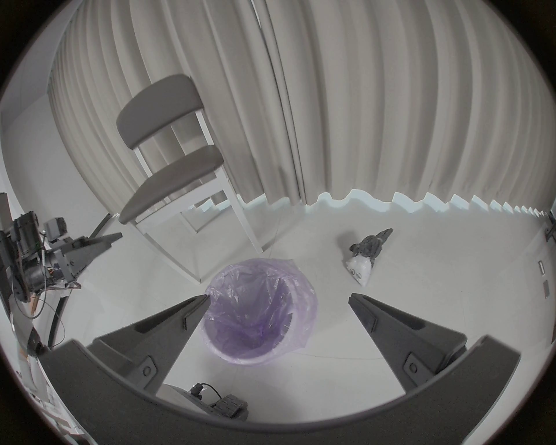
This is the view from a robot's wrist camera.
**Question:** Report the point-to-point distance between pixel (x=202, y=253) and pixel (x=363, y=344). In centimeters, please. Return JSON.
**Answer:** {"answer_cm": 81.5}

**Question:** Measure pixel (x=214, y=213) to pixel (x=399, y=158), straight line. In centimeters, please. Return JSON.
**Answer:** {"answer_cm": 109.3}

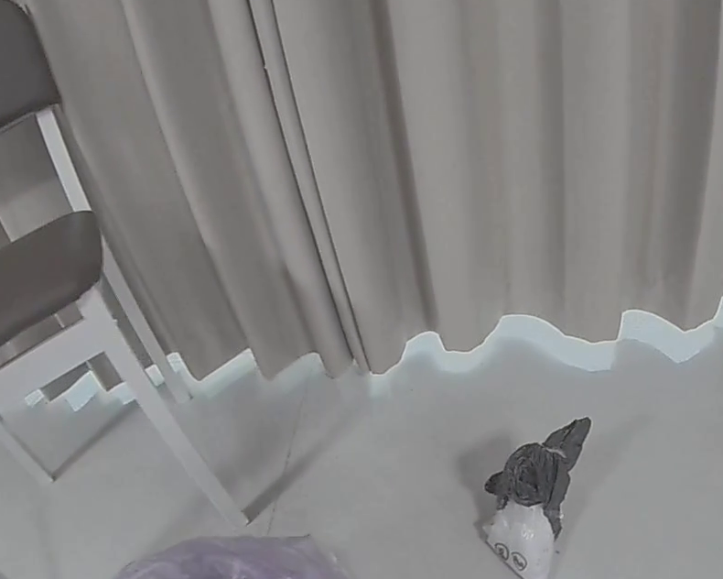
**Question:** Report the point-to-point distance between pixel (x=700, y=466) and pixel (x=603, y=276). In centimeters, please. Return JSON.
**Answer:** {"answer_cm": 33.3}

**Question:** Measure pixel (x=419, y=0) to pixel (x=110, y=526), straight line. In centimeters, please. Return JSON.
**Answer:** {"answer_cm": 92.9}

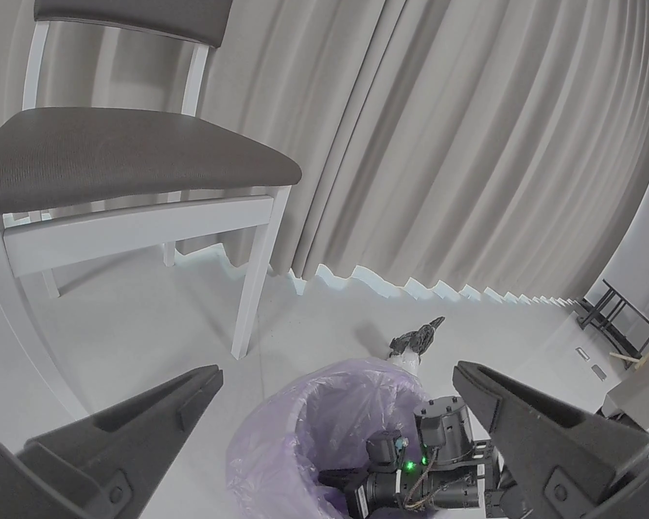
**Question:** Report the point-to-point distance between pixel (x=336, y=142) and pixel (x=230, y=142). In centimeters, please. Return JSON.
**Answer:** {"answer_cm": 36.3}

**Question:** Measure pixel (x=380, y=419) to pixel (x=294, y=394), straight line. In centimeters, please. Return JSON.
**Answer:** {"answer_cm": 14.3}

